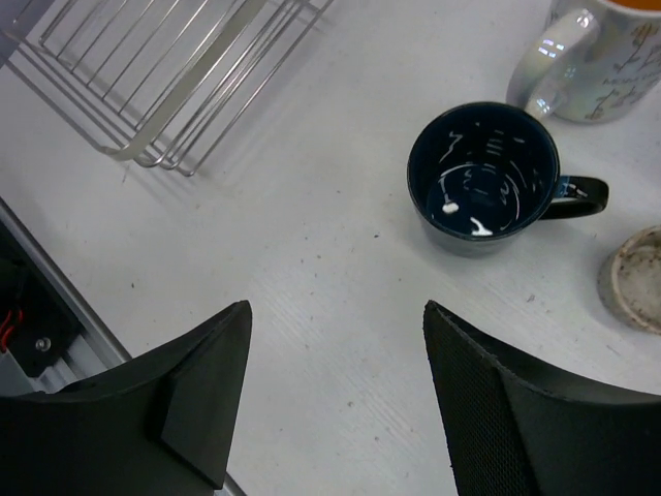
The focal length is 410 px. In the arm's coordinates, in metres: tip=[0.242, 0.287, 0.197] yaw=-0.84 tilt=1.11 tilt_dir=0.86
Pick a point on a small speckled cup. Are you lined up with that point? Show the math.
Small speckled cup: at (630, 274)
Going straight down, the gripper lands at: (397, 326)
Error right in the image ≈ 0.167 m
Error up in the image ≈ 0.033 m
Image right, in the arm's axes = (cos(yaw), sin(yaw)) = (cos(-0.84), sin(-0.84)) = (0.667, -0.745)
Image up, in the arm's axes = (-sin(yaw), cos(yaw)) = (0.745, 0.667)
Move = error right × image right + error up × image up = 0.167 × (0.667, -0.745) + 0.033 × (0.745, 0.667) = (0.136, -0.102) m
New position = tip + move = (0.242, 0.287) + (0.136, -0.102) = (0.378, 0.185) m
Distance to move = √(0.136² + (-0.102)²) = 0.170 m
Lined up (within 0.02 m)? 0.170 ≥ 0.02, so no
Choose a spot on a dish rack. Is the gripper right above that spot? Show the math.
Dish rack: at (152, 78)
Going straight down, the gripper lands at: (397, 326)
Error right in the image ≈ -0.251 m
Error up in the image ≈ 0.265 m
Image right, in the arm's axes = (cos(yaw), sin(yaw)) = (cos(-0.84), sin(-0.84)) = (0.667, -0.745)
Image up, in the arm's axes = (-sin(yaw), cos(yaw)) = (0.745, 0.667)
Move = error right × image right + error up × image up = -0.251 × (0.667, -0.745) + 0.265 × (0.745, 0.667) = (0.030, 0.364) m
New position = tip + move = (0.242, 0.287) + (0.030, 0.364) = (0.272, 0.651) m
Distance to move = √(0.030² + 0.364²) = 0.365 m
Lined up (within 0.02 m)? 0.365 ≥ 0.02, so no
